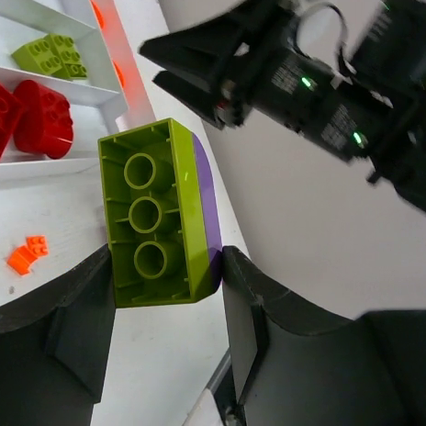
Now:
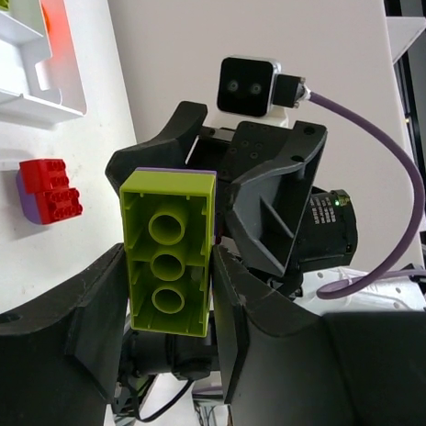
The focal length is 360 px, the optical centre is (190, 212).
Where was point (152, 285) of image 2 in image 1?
moved
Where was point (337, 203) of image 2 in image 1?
moved
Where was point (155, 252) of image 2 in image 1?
moved
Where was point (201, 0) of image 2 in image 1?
hidden
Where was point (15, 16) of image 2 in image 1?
[93, 83]
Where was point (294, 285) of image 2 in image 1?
hidden
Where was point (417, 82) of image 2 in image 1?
out of view
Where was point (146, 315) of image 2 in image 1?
moved
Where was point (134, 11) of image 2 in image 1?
hidden
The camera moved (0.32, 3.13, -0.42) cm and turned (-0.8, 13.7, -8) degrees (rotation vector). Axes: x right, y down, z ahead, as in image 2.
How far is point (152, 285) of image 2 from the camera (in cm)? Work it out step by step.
Match in image 1: it moved, so can't triangulate
Depth ~ 14.9 cm
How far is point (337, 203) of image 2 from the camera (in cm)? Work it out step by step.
Match in image 1: it moved, so can't triangulate
Depth ~ 28.7 cm
